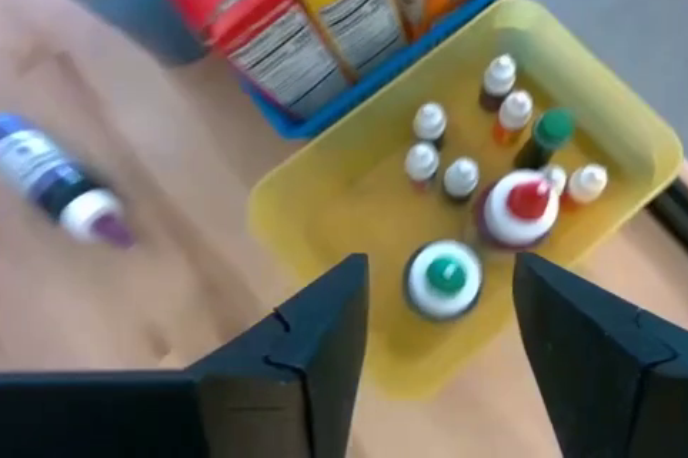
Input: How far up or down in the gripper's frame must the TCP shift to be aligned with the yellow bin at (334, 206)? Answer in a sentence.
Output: For the arm to point straight at the yellow bin at (334, 206), its up/down shift in the gripper frame is 0.048 m down.
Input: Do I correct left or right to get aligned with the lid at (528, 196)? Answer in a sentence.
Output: Relative to the end effector, the lid at (528, 196) falls on the right.
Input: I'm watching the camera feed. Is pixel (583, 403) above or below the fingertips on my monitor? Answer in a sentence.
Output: Pixel (583, 403) appears below the fingertips in the 2D image.
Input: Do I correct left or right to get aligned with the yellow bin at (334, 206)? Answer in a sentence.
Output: Relative to the end effector, the yellow bin at (334, 206) falls on the left.
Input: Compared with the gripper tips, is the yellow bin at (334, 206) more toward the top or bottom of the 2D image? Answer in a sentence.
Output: The yellow bin at (334, 206) is nearer the top of the 2D image than the gripper tips.
